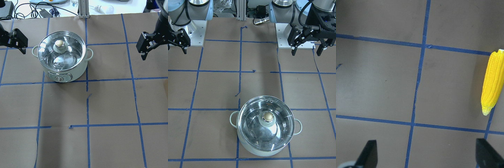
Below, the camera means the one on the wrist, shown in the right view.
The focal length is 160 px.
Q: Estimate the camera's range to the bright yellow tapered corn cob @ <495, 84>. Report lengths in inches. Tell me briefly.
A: About 16.8 inches from the camera.
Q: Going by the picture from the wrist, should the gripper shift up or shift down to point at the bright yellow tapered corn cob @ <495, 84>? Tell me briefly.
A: Needs to go up.
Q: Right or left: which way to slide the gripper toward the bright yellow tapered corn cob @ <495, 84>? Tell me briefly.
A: My answer: right.
